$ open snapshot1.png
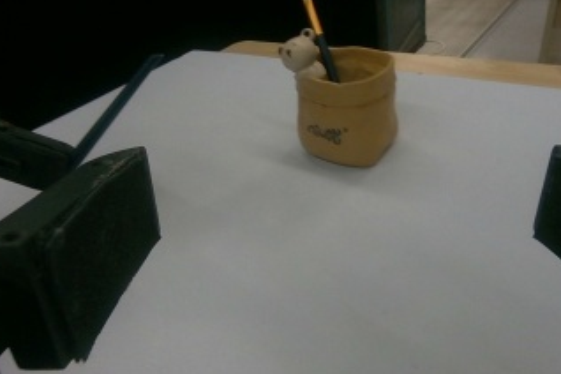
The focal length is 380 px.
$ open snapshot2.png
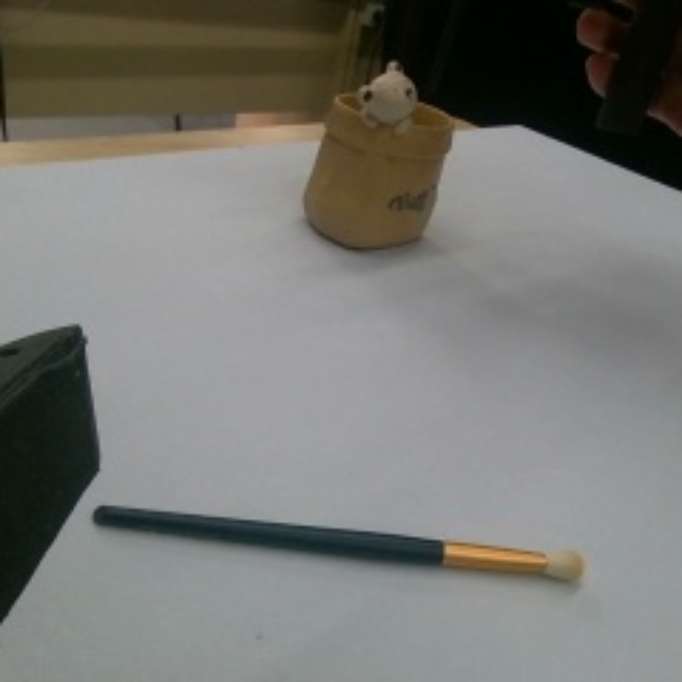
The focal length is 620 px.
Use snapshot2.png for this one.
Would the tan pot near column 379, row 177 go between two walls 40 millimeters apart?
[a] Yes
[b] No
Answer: [b] No
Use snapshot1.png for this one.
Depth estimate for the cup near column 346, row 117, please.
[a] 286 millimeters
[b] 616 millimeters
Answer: [a] 286 millimeters
